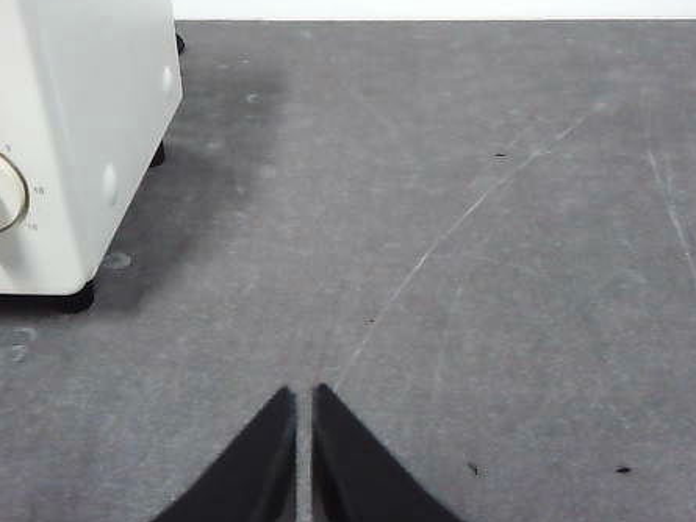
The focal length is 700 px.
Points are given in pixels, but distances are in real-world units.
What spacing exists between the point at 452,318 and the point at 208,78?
32.5 cm

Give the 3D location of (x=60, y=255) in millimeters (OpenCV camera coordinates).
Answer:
(-113, -2, 271)

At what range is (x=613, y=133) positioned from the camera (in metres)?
0.484

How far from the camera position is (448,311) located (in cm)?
32.6

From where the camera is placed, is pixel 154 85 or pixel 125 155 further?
pixel 154 85

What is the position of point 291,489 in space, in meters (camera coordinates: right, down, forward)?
(-0.008, 0.033, 0.104)

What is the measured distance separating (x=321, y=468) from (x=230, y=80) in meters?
0.491

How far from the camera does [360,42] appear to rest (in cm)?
62.9

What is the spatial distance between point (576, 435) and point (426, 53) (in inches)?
16.35

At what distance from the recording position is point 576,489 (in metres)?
0.251

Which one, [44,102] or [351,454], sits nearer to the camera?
[351,454]

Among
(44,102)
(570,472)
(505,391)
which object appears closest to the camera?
(44,102)

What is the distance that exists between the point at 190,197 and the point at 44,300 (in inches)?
4.32

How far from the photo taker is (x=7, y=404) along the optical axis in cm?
27.1

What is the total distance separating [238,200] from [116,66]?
11.5cm

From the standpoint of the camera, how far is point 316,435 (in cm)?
10.0

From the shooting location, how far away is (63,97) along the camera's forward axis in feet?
0.816

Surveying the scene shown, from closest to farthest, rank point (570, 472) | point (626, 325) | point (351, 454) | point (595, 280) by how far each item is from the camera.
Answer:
point (351, 454)
point (570, 472)
point (626, 325)
point (595, 280)

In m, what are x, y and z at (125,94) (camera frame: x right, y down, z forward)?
(-0.104, -0.078, 0.321)

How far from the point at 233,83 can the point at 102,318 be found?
11.24 inches

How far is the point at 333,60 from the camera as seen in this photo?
1.933 ft

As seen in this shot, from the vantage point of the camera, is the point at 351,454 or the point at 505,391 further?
the point at 505,391

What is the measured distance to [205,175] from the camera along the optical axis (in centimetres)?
42.3
